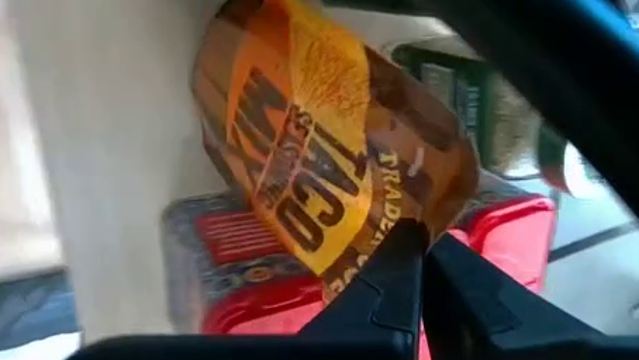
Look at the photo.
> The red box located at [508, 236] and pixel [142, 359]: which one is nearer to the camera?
Pixel [142, 359]
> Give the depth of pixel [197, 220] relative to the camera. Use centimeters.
17.7 cm
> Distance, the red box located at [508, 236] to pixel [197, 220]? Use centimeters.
12.0 cm
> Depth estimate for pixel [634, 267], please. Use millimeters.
2150 mm
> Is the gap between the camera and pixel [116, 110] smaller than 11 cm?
No
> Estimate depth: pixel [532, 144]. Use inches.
5.8 in
